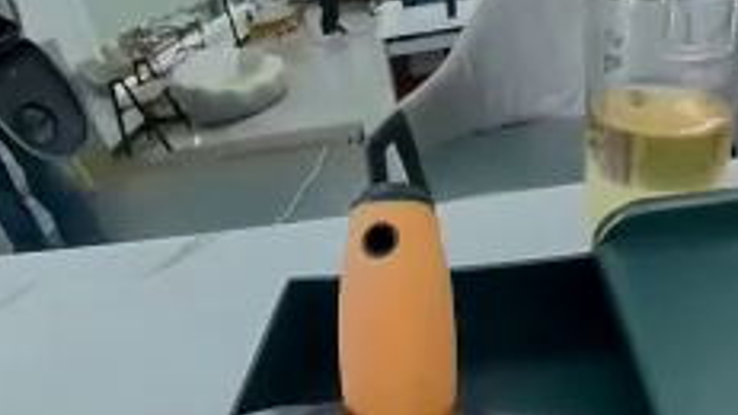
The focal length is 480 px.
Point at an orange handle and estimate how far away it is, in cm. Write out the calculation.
Pixel: (404, 387)
Edges: (346, 402), (455, 402)
Size in pixels = 455 - 346 = 109 px
Real size: about 2.3 cm
Distance = focal length * real size / size in pixels = 480 * 2.3 / 109 = 10.1 cm
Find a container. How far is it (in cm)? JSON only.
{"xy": [666, 68], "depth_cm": 16.3}
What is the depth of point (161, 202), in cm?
200.8
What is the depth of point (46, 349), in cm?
24.4
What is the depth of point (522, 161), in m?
0.880
